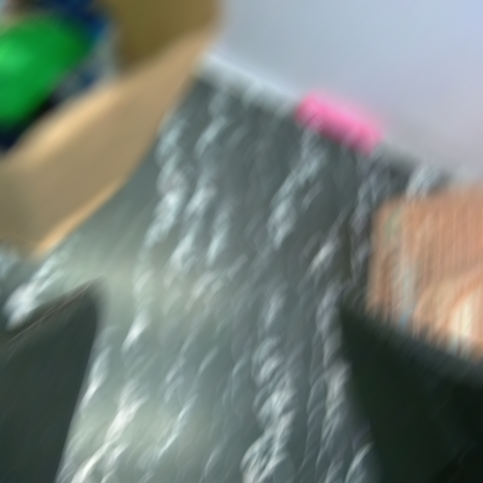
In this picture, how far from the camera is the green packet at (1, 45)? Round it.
23 centimeters
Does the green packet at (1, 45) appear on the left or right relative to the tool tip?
left
